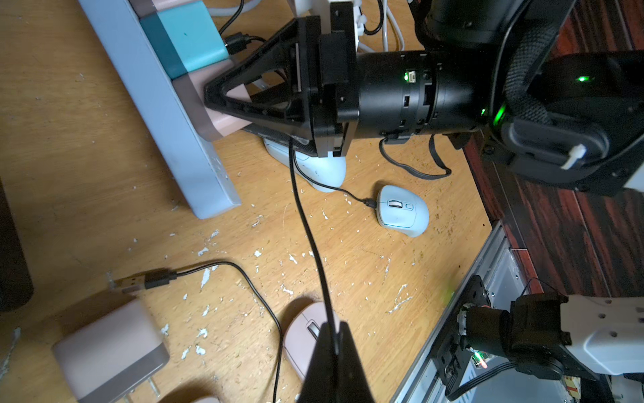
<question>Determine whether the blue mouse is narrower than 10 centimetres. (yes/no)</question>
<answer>yes</answer>
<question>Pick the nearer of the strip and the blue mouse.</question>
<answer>the strip</answer>
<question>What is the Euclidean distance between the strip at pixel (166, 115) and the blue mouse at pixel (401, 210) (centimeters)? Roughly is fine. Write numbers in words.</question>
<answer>twenty-seven centimetres</answer>
